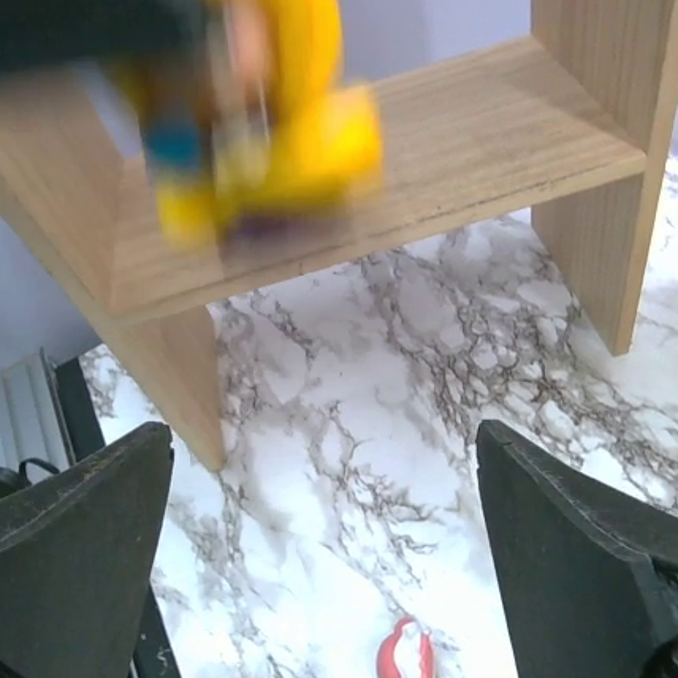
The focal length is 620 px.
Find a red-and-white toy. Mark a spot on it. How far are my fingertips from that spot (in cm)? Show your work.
Where the fingertips would meet: at (320, 437), depth ≈ 14.9 cm
Red-and-white toy: at (407, 677), depth ≈ 38.5 cm
Ahead = object depth - fingertip depth = 38.5 - 14.9 = 23.6 cm
Right of the fingertips ≈ 4.4 cm
Down from the fingertips ≈ 18.1 cm
Distance = √(ahead² + right² + down²) = √(23.6² + 4.4² + 18.1²) = 30.1 cm
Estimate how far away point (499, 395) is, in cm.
56.4
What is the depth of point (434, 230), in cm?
41.4
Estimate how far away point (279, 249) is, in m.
0.423
